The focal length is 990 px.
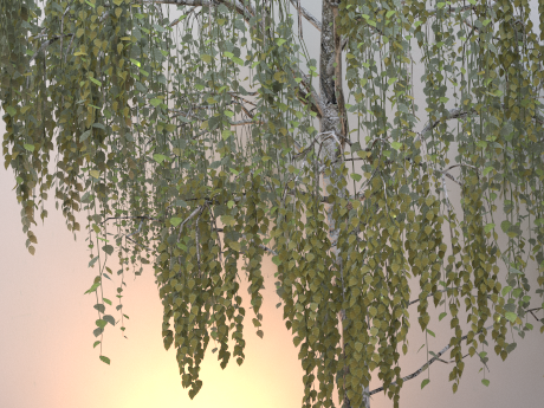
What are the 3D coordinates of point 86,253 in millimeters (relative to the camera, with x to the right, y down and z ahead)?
(-718, 211, 4302)

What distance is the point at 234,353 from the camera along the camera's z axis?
246 cm

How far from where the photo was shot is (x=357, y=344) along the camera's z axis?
2107mm

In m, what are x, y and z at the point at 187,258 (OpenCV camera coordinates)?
(-0.20, 0.13, 2.53)

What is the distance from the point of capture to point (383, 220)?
7.21 feet

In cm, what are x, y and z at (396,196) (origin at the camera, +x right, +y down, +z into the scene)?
(29, -2, 246)

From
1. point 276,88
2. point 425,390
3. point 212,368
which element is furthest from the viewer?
point 212,368

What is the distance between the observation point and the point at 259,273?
2529mm

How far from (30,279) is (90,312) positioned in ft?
0.97

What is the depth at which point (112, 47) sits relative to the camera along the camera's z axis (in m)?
2.55

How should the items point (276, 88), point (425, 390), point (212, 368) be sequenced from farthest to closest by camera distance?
point (212, 368) > point (425, 390) > point (276, 88)

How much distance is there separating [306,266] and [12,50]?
3.29 feet

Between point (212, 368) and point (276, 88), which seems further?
point (212, 368)

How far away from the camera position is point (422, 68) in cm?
384

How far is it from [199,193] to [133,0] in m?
0.50

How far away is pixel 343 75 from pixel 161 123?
4.14ft

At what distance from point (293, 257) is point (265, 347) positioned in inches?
71.2

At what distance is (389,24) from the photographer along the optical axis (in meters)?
2.60

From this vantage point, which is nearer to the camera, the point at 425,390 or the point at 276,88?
the point at 276,88

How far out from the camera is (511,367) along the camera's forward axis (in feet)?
11.8

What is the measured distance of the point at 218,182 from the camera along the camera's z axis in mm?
2605

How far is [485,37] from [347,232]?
572 millimetres
